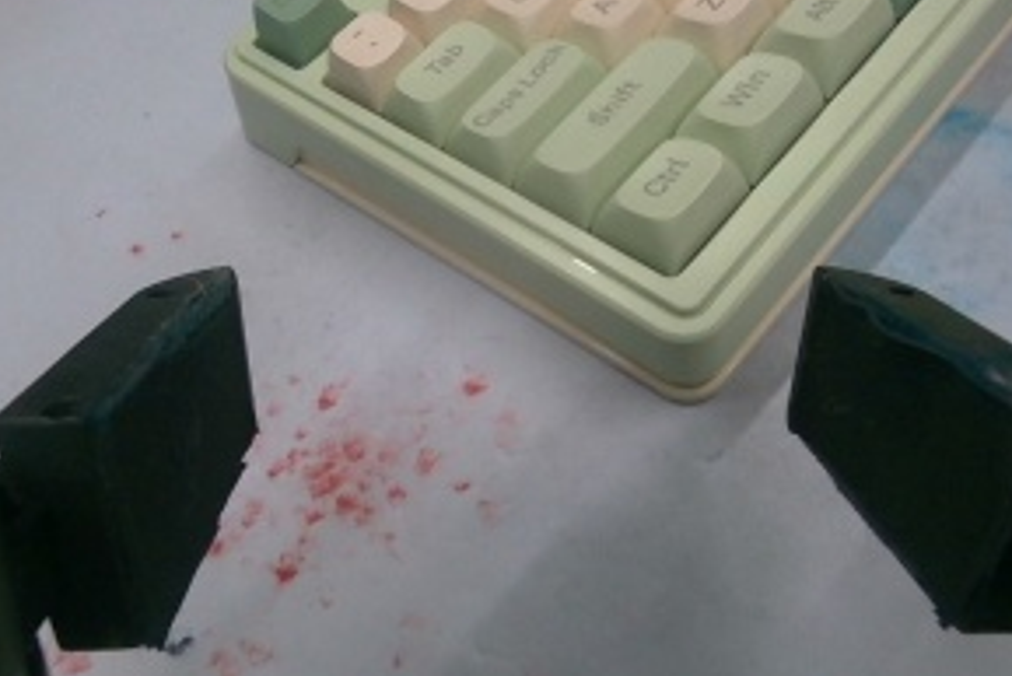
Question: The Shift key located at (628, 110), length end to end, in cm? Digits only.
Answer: 4.0

